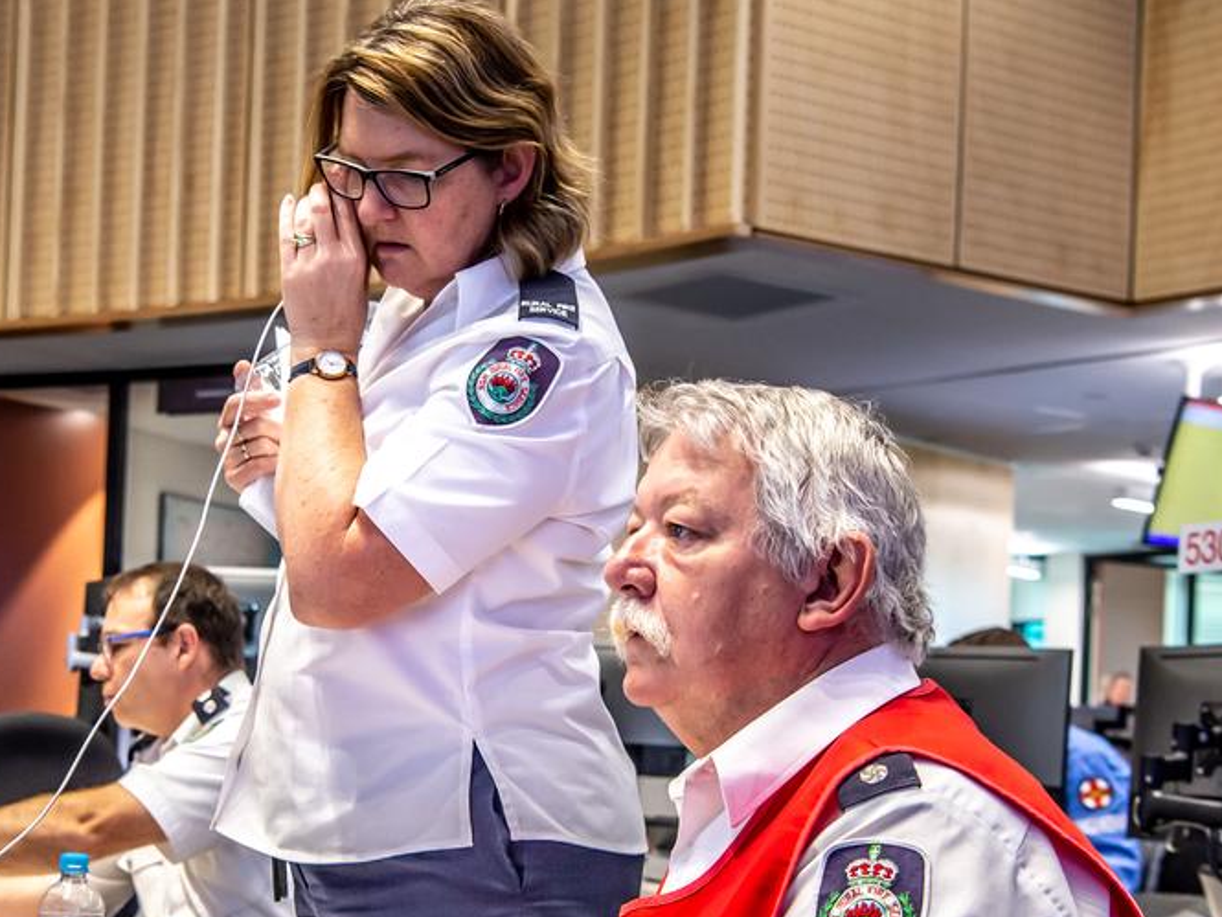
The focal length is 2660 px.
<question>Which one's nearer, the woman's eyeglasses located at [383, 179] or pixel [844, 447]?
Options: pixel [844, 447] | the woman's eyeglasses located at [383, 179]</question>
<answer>pixel [844, 447]</answer>
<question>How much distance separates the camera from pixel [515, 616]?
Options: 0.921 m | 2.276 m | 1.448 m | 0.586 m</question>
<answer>2.276 m</answer>
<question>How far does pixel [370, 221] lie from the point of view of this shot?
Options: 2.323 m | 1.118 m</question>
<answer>2.323 m</answer>
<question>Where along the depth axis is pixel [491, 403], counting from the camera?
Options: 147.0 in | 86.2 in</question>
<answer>86.2 in</answer>
